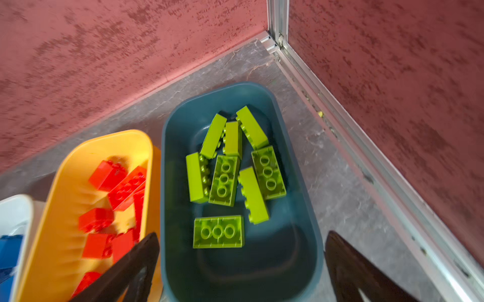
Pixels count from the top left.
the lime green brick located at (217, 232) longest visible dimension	68 mm
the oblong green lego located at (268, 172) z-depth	236 mm
